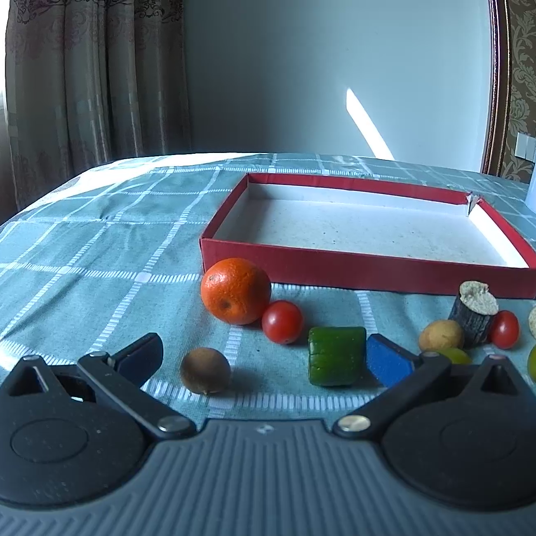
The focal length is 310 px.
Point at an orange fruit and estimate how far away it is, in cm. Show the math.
Location: (235, 289)
Endpoints: (205, 273), (265, 308)
Size in the image = sqrt((265 - 205)^2 + (308 - 273)^2) = 69 px
Real size ≈ 4.4 cm
Distance = focal length * real size / size in the image = 310 * 4.4 / 69 = 19.8 cm
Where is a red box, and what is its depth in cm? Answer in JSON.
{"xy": [311, 229], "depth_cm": 31.5}
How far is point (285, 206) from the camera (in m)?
0.368
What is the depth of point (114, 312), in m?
0.206
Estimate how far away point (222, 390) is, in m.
0.155
